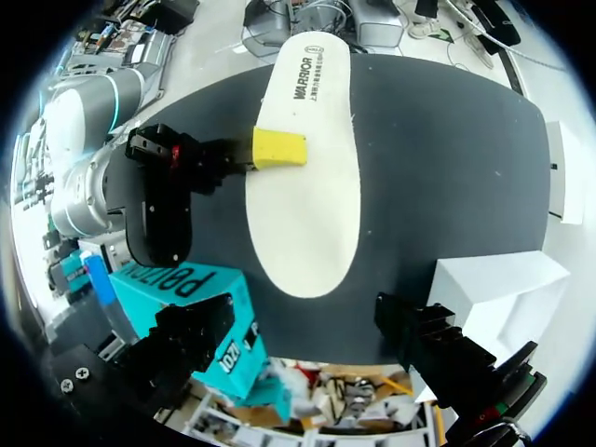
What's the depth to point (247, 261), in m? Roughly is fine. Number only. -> 0.38
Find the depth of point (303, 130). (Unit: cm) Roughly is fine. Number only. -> 13
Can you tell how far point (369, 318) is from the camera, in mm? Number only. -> 366
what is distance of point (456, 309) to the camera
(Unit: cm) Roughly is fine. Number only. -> 21
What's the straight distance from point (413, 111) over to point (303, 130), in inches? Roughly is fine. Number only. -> 9
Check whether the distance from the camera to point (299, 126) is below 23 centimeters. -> yes
